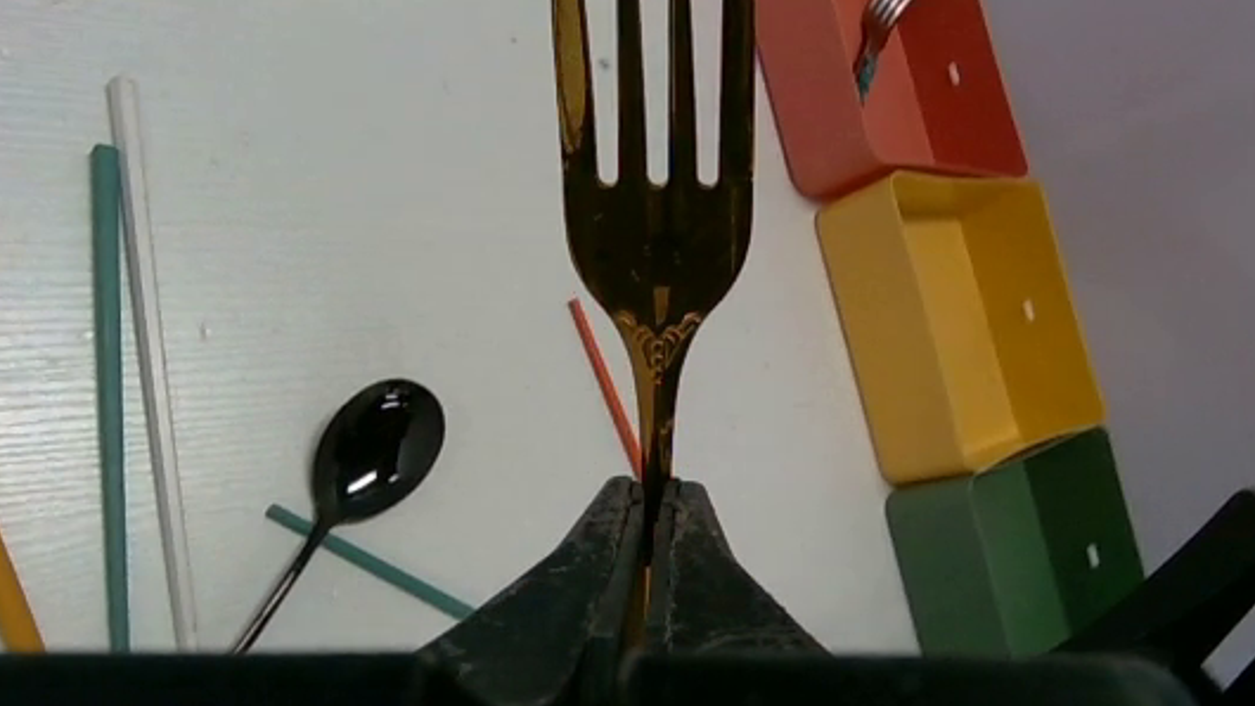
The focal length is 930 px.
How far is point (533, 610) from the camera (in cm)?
9.1
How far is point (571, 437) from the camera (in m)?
0.411
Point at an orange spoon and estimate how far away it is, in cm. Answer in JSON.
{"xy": [1, 598], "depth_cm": 25.5}
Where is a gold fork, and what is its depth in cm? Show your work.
Location: (657, 249)
Edges: (566, 222), (748, 217)
Apparent size = sqrt((748 - 566)**2 + (222 - 217)**2) = 182 px
Actual size ~ 2.6 cm
Depth = focal length * actual size / apparent size = 930 * 2.6 / 182 = 13.3 cm
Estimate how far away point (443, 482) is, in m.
0.363
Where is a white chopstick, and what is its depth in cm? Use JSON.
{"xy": [121, 91], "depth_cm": 30.4}
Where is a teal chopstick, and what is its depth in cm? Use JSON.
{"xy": [427, 593], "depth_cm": 34.5}
